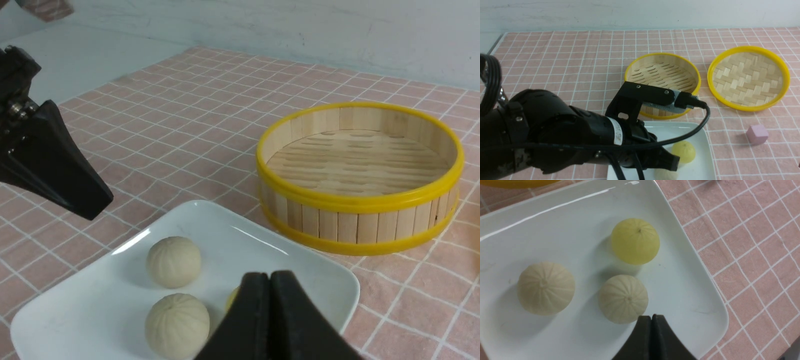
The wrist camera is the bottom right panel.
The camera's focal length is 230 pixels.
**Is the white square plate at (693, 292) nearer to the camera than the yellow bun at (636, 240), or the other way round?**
yellow bun

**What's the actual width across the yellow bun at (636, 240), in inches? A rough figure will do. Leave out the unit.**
2

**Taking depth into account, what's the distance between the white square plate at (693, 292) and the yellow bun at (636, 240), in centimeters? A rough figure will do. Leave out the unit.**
10

